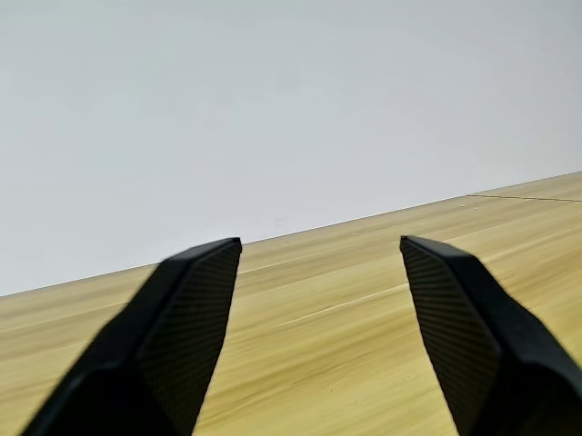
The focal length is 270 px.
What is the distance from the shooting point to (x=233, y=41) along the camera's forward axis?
576 mm

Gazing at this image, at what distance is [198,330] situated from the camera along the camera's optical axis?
7.1 cm

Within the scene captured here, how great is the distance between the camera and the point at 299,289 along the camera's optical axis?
16.25 inches

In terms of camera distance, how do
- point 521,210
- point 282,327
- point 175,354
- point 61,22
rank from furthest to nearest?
1. point 521,210
2. point 61,22
3. point 282,327
4. point 175,354

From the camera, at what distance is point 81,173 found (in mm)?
546

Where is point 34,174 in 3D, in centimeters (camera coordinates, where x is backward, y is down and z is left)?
(-52.6, -11.3, 51.1)

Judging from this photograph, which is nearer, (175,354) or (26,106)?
(175,354)

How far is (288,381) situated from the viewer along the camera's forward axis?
0.249 m

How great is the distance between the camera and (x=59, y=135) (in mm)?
522

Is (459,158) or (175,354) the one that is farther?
(459,158)

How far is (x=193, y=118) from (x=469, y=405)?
647mm

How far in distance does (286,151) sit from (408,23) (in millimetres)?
427

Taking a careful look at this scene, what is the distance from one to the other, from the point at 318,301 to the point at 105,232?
497mm

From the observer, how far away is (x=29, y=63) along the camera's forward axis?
0.481 metres

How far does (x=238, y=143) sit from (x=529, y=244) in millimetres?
596

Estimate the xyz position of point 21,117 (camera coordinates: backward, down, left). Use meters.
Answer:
(-0.498, -0.213, 0.513)

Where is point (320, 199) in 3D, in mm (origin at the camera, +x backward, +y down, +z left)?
(-727, -90, -55)

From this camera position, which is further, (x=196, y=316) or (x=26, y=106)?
(x=26, y=106)

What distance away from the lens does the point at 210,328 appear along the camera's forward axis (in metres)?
0.078

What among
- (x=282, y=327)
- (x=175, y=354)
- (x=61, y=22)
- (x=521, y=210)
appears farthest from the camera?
(x=521, y=210)

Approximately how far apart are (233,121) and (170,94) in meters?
0.130

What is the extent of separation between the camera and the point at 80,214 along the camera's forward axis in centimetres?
56.4

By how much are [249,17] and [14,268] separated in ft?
2.306
